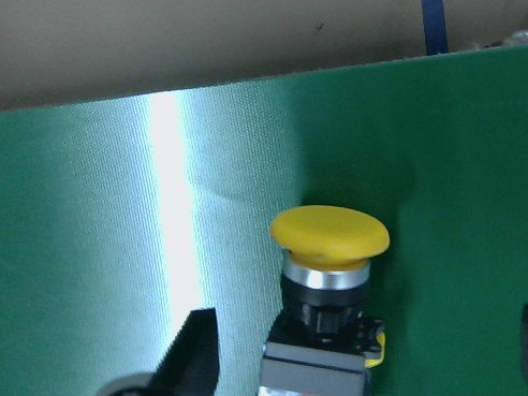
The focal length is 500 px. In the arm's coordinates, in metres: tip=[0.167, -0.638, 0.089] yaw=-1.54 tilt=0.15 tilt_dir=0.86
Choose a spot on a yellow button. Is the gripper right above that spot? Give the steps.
Yellow button: at (323, 237)
Where the gripper would land: (367, 304)
Offset right in the image ≈ -0.013 m
Offset up in the image ≈ 0.025 m
Image right, in the arm's axes = (cos(yaw), sin(yaw)) = (cos(-1.54), sin(-1.54)) = (0.031, -1.000)
Image up, in the arm's axes = (-sin(yaw), cos(yaw)) = (1.000, 0.031)
Move = offset right × image right + offset up × image up = -0.013 × (0.031, -1.000) + 0.025 × (1.000, 0.031) = (0.025, 0.014) m
Target = tip + move = (0.167, -0.638) + (0.025, 0.014) = (0.192, -0.624) m
Length of the move = √(0.025² + 0.014²) = 0.029 m
Lined up (within 0.02 m)? 0.029 ≥ 0.02, so no
